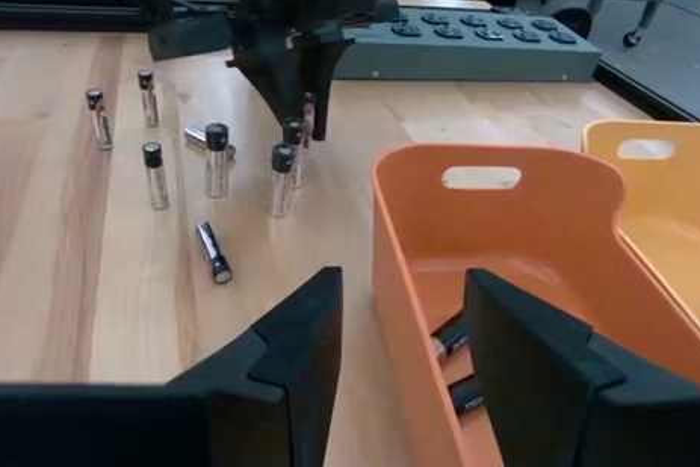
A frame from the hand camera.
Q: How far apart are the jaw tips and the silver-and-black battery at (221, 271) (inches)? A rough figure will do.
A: 7in in a straight line.
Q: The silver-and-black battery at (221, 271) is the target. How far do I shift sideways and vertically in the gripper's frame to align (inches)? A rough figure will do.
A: Shift 3in left and 3in down.
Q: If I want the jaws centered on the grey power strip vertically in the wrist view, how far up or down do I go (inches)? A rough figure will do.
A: Jog 1in up.
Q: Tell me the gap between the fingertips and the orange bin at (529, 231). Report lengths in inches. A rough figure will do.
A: Something like 8in.
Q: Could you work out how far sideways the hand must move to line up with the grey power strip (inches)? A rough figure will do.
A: Just about 3in right.
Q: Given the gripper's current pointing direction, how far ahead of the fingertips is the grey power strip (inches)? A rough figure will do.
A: 17in or so.
